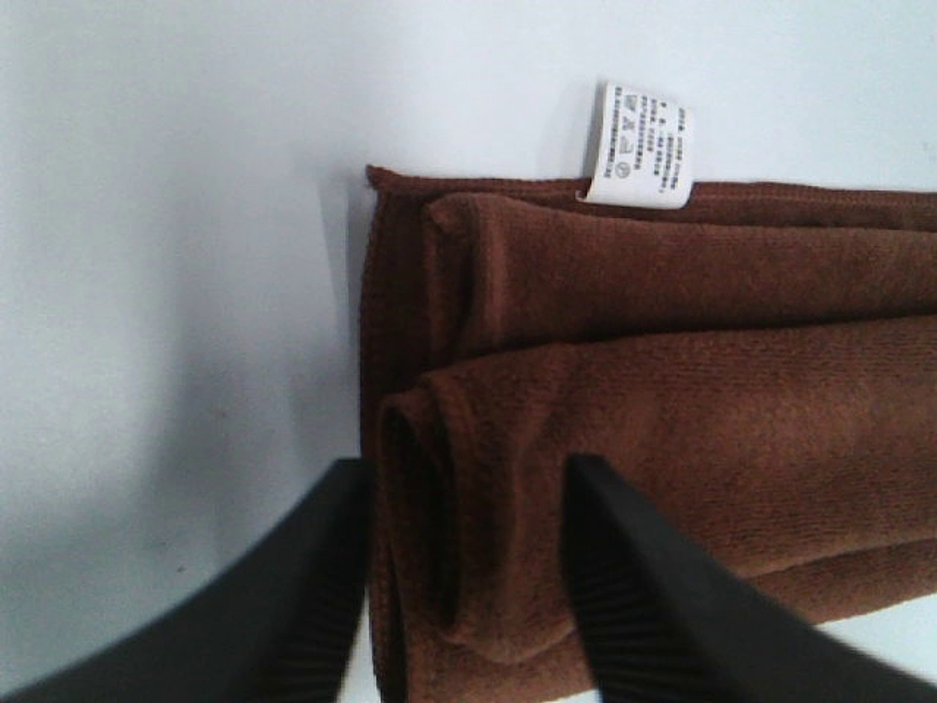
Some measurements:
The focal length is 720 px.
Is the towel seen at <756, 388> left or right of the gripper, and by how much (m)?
Right by 0.064 m.

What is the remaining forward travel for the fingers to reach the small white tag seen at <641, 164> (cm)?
8.0 cm.

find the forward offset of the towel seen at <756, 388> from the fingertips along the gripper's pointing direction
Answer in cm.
4.1 cm.

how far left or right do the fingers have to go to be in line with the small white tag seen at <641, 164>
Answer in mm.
Right by 45 mm.

